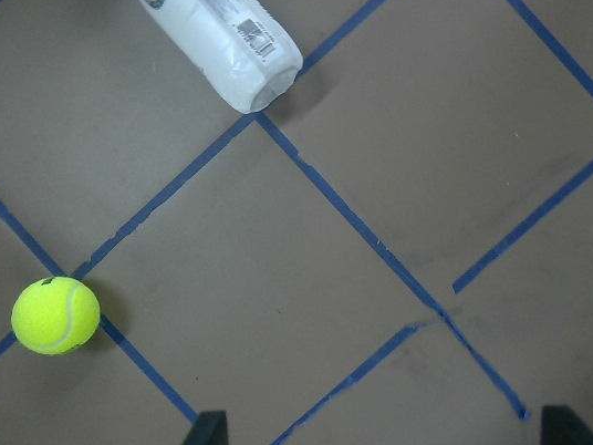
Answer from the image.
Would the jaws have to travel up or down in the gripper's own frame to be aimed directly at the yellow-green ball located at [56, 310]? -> down
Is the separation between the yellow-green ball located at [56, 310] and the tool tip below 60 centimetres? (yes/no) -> yes
